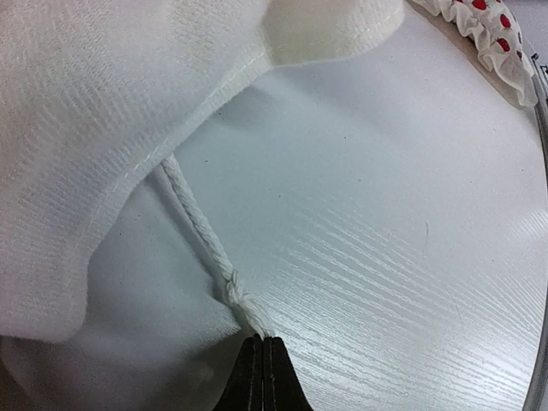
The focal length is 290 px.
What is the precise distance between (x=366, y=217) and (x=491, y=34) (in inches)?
11.50

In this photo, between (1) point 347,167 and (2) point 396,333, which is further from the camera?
(1) point 347,167

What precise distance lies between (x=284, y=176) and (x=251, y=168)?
0.015 m

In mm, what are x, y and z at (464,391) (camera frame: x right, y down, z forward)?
(107, 102, 108)

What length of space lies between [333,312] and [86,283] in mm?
95

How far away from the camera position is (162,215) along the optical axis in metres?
0.107

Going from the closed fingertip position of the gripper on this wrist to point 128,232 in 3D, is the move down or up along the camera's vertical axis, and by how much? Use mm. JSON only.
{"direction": "up", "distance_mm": 41}

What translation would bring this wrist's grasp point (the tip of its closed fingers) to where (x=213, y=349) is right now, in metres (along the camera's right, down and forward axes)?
(-0.018, 0.001, 0.002)

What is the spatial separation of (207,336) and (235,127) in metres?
0.089

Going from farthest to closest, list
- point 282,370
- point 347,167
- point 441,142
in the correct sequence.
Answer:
1. point 441,142
2. point 347,167
3. point 282,370

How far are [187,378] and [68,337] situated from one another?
0.046m

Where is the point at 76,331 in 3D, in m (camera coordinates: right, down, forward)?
(-0.069, 0.048, 0.084)

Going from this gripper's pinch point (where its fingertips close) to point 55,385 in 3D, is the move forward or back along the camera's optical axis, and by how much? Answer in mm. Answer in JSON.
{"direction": "back", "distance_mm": 19}

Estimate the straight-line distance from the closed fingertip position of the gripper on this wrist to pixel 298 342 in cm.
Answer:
1.6

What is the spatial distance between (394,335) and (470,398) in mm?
74

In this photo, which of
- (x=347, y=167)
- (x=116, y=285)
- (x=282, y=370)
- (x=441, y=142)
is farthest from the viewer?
(x=441, y=142)

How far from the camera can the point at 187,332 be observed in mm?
95

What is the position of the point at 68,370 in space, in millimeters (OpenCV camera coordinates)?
(-73, 63, 78)

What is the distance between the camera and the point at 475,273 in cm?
13.4

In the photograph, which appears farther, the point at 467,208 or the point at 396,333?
the point at 467,208

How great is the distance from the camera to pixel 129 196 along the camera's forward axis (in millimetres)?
107

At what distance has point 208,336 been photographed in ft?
0.315

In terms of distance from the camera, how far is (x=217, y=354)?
0.094 m

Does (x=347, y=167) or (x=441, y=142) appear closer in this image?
(x=347, y=167)

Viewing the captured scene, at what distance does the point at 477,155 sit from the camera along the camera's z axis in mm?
171

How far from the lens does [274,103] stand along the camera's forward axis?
0.458ft

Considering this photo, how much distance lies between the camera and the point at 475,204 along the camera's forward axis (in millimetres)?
153
